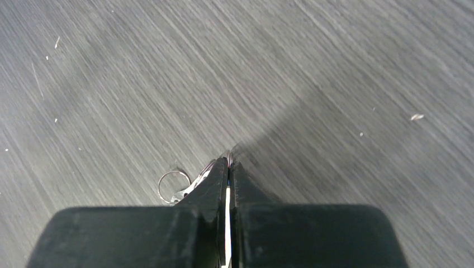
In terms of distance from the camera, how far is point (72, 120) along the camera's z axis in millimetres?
204

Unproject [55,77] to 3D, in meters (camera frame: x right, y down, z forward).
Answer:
(-0.155, -0.052, 0.208)

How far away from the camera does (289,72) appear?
0.147 metres

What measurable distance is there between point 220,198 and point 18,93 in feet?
0.809

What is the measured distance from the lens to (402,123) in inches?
5.11

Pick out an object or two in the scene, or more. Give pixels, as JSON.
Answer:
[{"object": "small metal ring", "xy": [172, 186]}]

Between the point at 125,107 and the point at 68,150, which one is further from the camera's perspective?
the point at 68,150

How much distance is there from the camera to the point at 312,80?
143mm

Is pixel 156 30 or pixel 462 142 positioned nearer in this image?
pixel 462 142

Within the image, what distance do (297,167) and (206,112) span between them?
0.070m

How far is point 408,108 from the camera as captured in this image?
12.9cm

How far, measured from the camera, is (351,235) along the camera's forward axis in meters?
0.032

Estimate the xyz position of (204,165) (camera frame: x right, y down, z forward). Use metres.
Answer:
(-0.020, 0.020, 0.167)

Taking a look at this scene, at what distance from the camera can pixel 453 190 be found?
12.4cm

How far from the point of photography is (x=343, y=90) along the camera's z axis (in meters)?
0.138

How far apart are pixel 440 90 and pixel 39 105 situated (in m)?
0.298

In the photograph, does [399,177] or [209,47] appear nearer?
[399,177]

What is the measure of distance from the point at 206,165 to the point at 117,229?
5.29 inches
